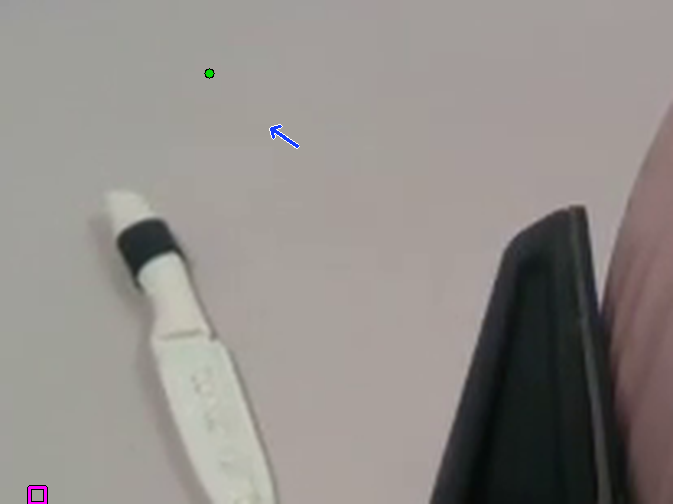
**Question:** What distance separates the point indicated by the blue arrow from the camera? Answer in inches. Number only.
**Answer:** 20.6

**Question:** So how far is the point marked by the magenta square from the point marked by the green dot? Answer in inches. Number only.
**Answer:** 9.8

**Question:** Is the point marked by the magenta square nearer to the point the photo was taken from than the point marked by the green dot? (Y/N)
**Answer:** Y

